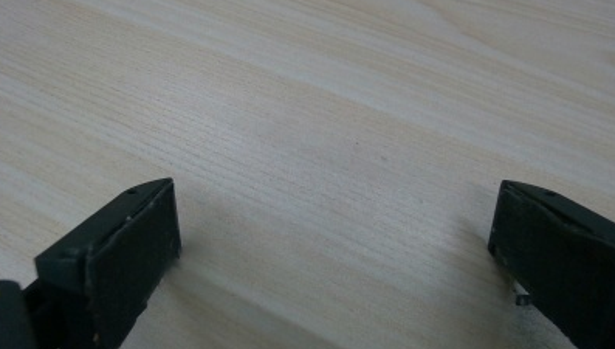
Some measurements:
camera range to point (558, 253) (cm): 6.8
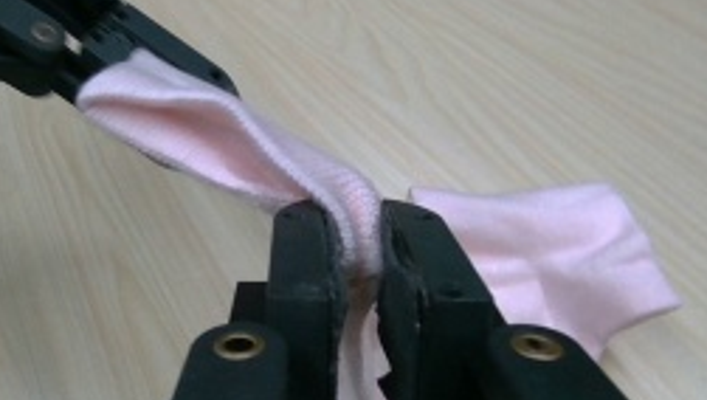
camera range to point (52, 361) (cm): 23.7
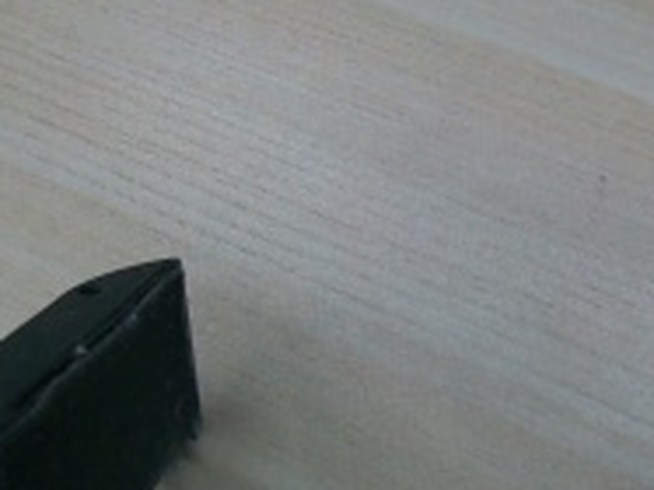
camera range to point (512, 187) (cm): 11.4
